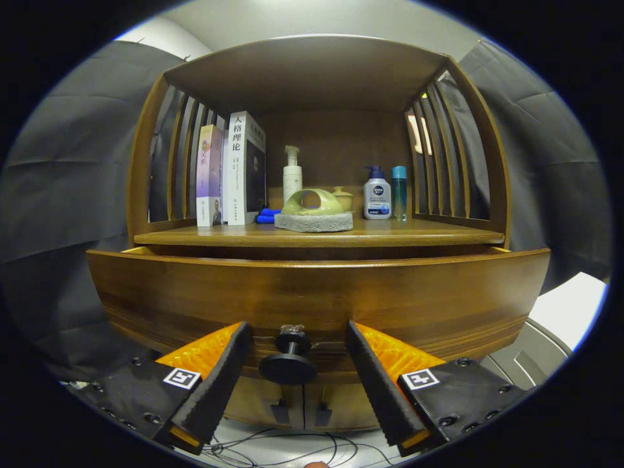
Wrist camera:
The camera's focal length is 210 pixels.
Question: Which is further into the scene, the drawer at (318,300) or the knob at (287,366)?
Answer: The drawer

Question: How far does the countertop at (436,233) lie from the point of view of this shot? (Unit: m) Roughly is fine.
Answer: 0.22 m

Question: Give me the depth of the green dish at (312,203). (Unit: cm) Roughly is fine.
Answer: 28 cm

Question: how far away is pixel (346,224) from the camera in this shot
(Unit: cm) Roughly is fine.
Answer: 25 cm

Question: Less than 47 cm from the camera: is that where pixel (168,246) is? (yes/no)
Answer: Yes

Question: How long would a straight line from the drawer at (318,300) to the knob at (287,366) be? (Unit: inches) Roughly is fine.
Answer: 2 in

